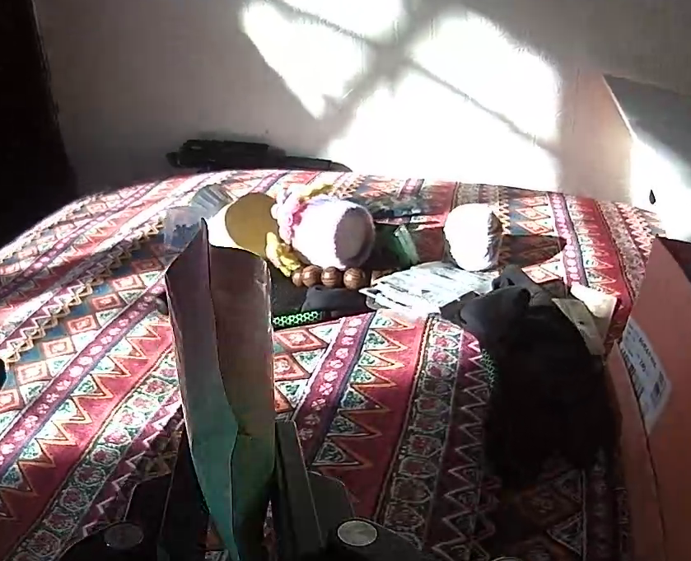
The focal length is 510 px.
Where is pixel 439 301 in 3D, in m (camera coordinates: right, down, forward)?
(0.083, 0.017, 0.443)

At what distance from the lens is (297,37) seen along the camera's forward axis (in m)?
0.815

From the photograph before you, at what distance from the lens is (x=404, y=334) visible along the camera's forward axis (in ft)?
1.535

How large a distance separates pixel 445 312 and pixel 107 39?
87.9cm

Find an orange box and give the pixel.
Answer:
(687,427)

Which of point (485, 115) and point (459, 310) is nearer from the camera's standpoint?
point (459, 310)

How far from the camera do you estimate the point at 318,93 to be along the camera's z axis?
0.863m

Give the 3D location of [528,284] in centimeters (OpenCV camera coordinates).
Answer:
(18.0, 0.2, 47.5)

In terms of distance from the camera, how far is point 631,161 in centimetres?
78.5

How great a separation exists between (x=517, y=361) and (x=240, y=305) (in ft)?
1.088

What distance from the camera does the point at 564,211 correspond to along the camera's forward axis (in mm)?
696

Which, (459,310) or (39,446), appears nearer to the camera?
(39,446)

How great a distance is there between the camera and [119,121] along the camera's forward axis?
0.966 metres

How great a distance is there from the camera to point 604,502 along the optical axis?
30.2cm

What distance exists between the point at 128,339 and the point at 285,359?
6.18 inches

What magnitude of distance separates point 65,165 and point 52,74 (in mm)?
229

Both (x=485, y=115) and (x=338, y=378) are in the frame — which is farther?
(x=485, y=115)

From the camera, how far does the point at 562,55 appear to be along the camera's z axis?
73.1 centimetres
